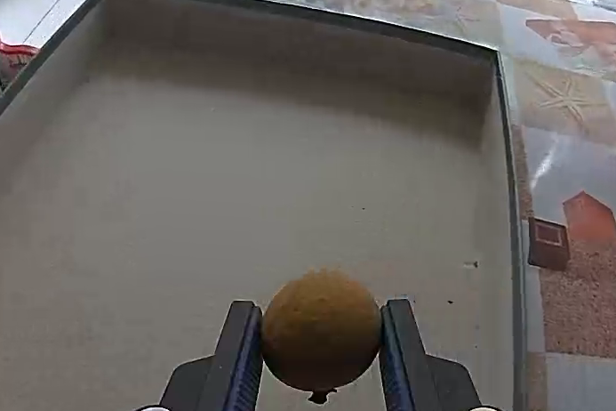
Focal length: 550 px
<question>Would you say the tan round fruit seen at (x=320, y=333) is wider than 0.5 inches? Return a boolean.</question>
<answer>True</answer>
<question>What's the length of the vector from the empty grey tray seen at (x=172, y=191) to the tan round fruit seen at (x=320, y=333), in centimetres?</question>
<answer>About 13 centimetres apart.</answer>
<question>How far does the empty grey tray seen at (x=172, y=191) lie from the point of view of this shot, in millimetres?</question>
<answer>Estimated at 220 millimetres.</answer>
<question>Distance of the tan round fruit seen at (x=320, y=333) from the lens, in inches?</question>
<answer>Depth: 4 inches.</answer>
